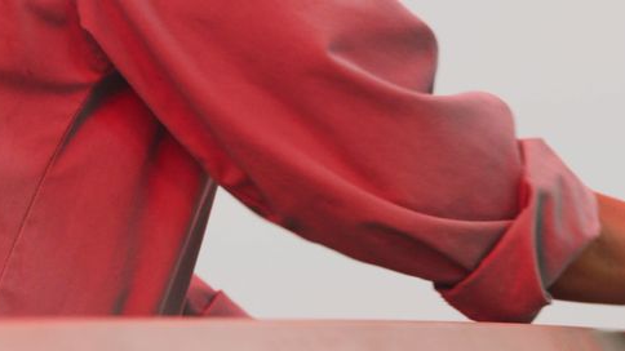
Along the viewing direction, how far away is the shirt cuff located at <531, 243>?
1.49 m.
